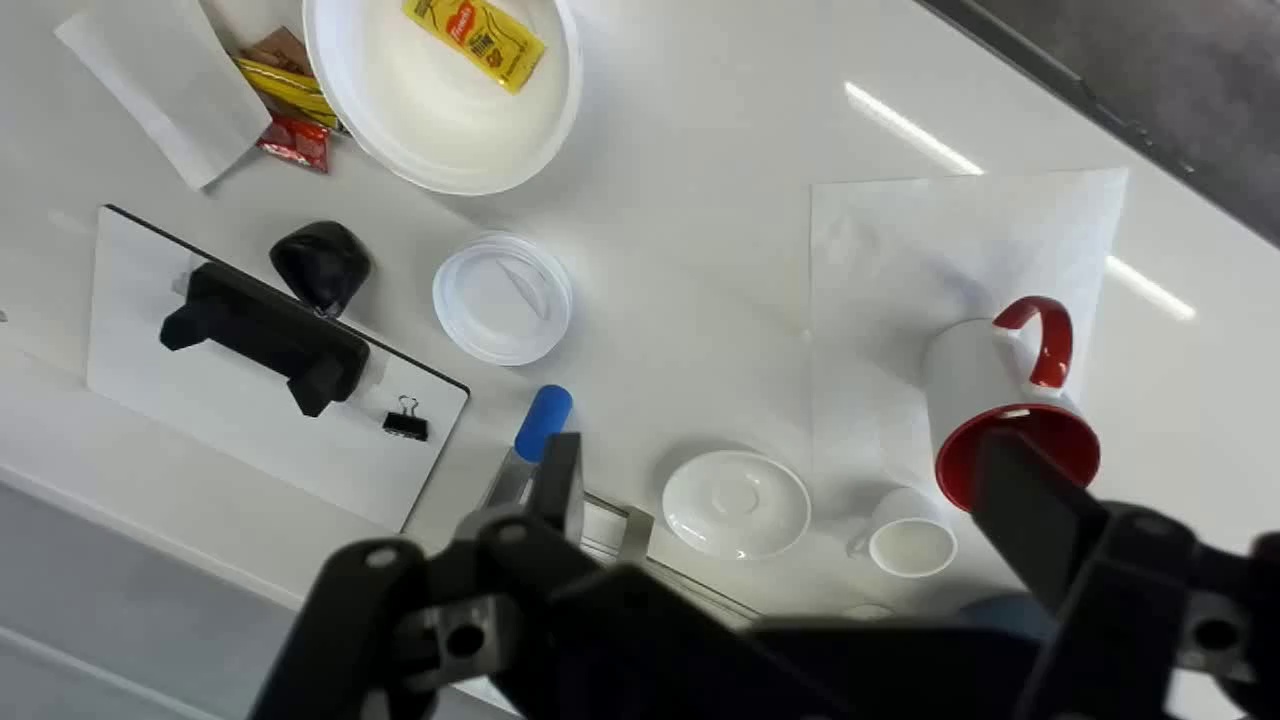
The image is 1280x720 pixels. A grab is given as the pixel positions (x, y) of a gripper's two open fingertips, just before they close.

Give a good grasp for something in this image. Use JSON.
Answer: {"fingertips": [[718, 564], [725, 509]]}

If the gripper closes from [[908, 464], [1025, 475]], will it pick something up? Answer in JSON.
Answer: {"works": false, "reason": "misses"}

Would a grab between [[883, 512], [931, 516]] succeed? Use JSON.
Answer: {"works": false, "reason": "too_narrow"}

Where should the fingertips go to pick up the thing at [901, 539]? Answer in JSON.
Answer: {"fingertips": [[842, 530], [958, 517]]}

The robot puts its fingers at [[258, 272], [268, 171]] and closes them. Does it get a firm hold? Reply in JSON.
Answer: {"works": false, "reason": "misses"}

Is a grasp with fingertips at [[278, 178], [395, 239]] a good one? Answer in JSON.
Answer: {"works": false, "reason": "misses"}

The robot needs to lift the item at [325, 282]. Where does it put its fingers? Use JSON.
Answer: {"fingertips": [[312, 208], [358, 317]]}

